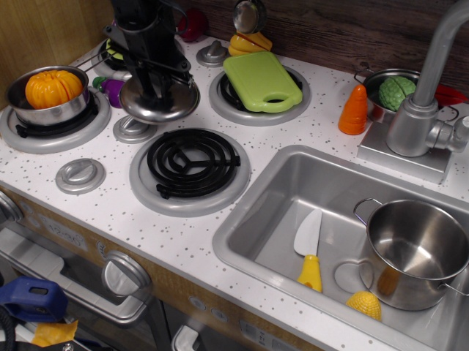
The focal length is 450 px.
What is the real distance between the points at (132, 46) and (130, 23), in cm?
3.3
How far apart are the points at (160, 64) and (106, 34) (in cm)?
7.0
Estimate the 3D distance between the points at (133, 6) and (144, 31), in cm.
2.4
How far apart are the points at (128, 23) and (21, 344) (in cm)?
27.0
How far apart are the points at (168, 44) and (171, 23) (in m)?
0.021
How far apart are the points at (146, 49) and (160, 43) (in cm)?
2.0
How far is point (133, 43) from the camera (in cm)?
41.7
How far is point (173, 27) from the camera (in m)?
0.436
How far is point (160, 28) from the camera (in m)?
0.416
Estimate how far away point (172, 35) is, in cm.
44.2
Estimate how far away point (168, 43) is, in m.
0.440
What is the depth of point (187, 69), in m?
0.425
